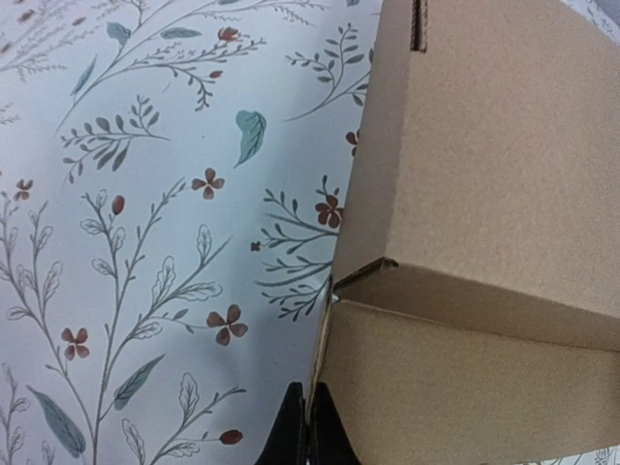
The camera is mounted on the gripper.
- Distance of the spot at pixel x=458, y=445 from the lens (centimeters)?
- Estimated at 10.2 centimeters.
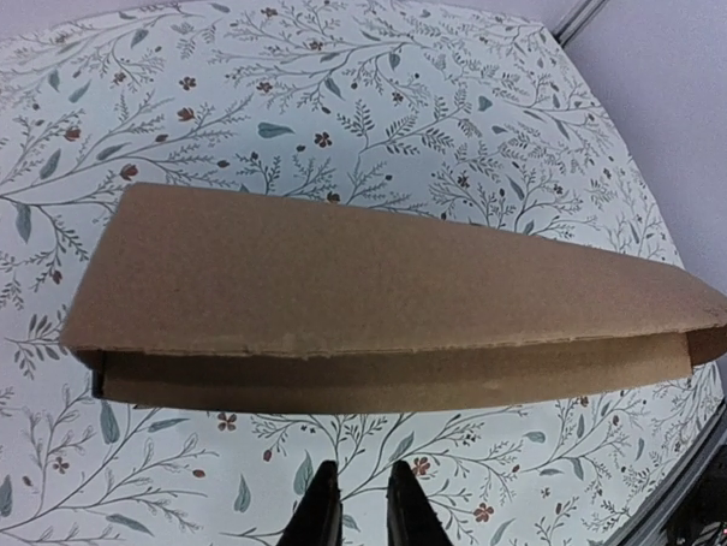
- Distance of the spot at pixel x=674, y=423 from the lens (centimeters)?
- Estimated at 39.0 centimeters.
